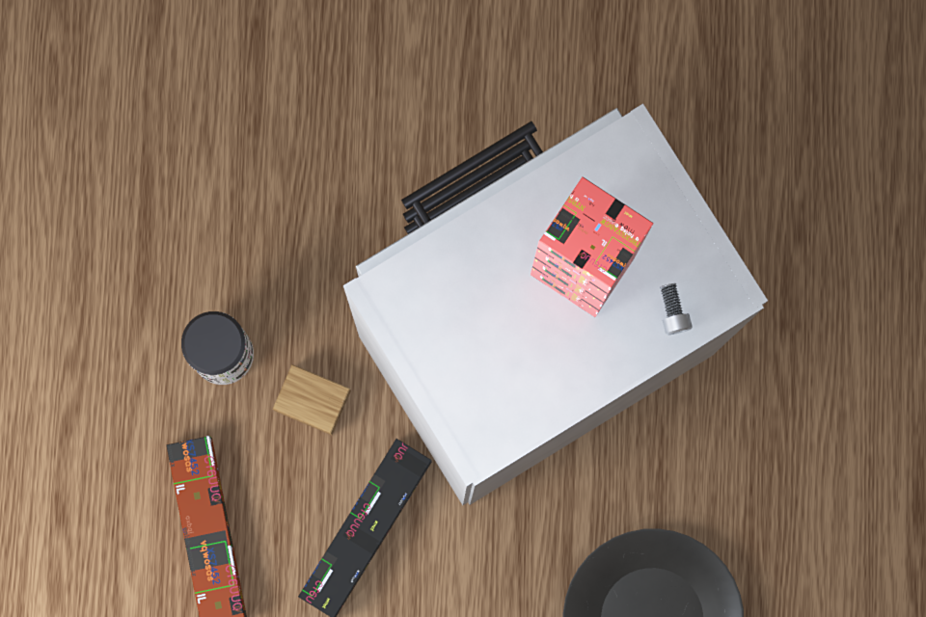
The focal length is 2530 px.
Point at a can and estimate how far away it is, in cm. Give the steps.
Location: (217, 347)
Opposite edges: (195, 370), (239, 326)
Apparent size = sqrt((239 - 195)^2 + (370 - 326)^2) = 62 px
Actual size: about 6.4 cm
Distance from the camera = focal length * actual size / apparent size = 2530 * 6.4 / 62 = 261.2 cm
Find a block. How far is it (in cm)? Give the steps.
Location: (312, 399)
Opposite edges: (281, 387), (342, 412)
Apparent size = sqrt((342 - 281)^2 + (412 - 387)^2) = 66 px
Actual size: about 6.9 cm
Distance from the camera = focal length * actual size / apparent size = 2530 * 6.9 / 66 = 264.5 cm
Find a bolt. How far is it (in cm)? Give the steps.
Location: (674, 311)
Opposite edges: (668, 285), (679, 333)
Apparent size = sqrt((679 - 668)^2 + (333 - 285)^2) = 49 px
Actual size: about 4.5 cm
Distance from the camera = focal length * actual size / apparent size = 2530 * 4.5 / 49 = 232.3 cm
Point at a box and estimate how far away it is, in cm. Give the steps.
Location: (589, 246)
Opposite edges: (552, 222), (625, 271)
Apparent size = sqrt((625 - 552)^2 + (271 - 222)^2) = 88 px
Actual size: about 7.2 cm
Distance from the camera = focal length * actual size / apparent size = 2530 * 7.2 / 88 = 207.0 cm
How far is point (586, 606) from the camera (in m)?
2.667
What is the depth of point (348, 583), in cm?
264.0
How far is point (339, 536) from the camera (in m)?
2.645
